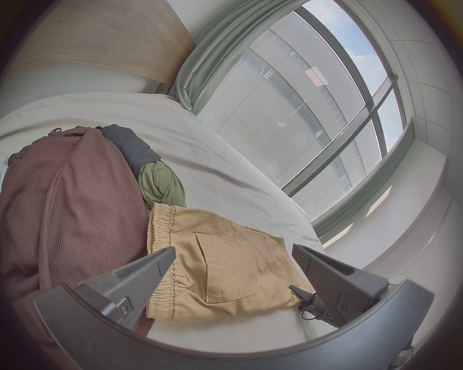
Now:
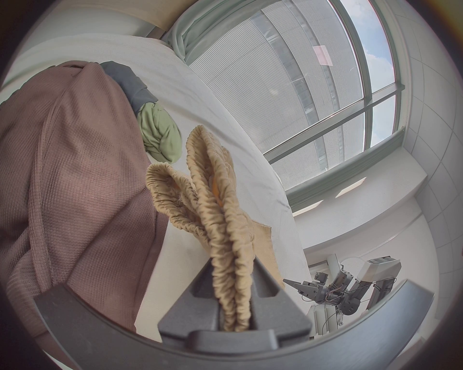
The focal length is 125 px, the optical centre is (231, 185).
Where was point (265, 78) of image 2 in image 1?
[268, 113]
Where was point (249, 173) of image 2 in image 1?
[266, 214]
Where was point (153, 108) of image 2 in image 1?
[153, 168]
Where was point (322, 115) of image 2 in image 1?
[332, 135]
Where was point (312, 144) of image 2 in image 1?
[330, 166]
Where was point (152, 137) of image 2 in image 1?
[153, 197]
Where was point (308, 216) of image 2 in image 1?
[341, 244]
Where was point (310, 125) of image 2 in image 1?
[324, 148]
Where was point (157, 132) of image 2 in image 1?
[158, 191]
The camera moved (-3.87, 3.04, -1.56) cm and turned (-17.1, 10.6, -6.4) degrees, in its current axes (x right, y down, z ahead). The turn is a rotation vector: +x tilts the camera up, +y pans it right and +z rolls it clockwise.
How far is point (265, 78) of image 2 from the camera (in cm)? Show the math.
In image 1: (268, 113)
Lens distortion: too large to triangulate
Depth ≈ 88.6 cm
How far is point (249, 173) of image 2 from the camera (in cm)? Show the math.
In image 1: (266, 214)
Lens distortion: small
With the camera's turn undone = (266, 214) rotated by (17.1, -10.6, 6.4) degrees = (240, 178)
Parallax in x = 240 - 249 = -9 px, too small to triangulate
Depth ≈ 59.3 cm
